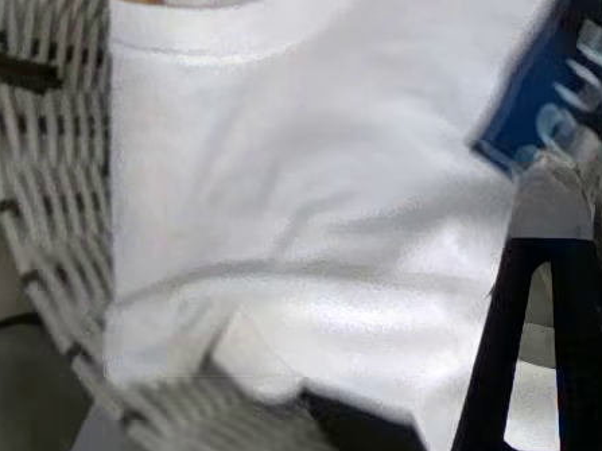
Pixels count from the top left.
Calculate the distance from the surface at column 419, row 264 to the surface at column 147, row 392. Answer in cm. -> My estimate is 17.1cm.
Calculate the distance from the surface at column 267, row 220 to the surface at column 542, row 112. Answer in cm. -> My estimate is 12.9cm.
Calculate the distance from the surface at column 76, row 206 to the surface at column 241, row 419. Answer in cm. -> My estimate is 14.2cm.
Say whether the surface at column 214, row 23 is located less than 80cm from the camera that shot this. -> yes
